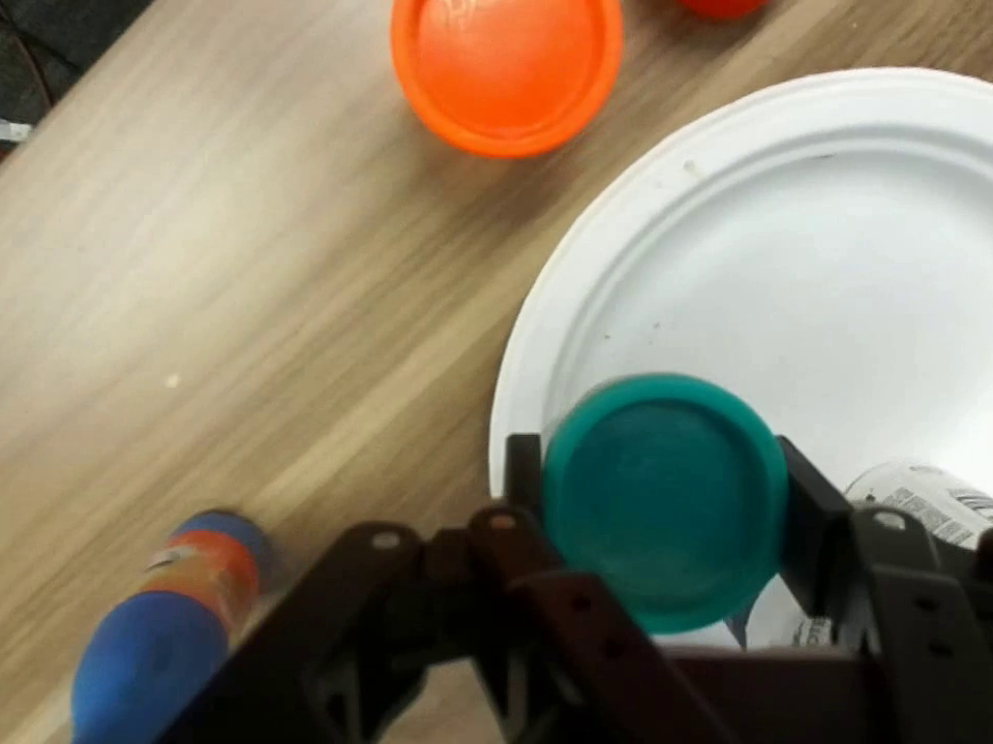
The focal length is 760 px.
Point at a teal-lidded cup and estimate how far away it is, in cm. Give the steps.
Pixel: (666, 473)
Endpoints: (570, 412), (769, 578)
Size in pixels = √((769 − 570)² + (578 − 412)²) = 259 px
Actual size ≈ 5.0 cm
Depth = focal length × actual size / size in pixels = 760 × 5.0 / 259 = 14.7 cm
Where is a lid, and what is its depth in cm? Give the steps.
Pixel: (505, 63)
Endpoints: (398, 78), (614, 78)
Size in pixels = 614 − 398 = 216 px
Actual size ≈ 4.8 cm
Depth = focal length × actual size / size in pixels = 760 × 4.8 / 216 = 16.9 cm
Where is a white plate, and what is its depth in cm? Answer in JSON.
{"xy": [873, 251], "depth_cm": 24.0}
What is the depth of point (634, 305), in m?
0.23
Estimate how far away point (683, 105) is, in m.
0.23
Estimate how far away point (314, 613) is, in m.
0.10
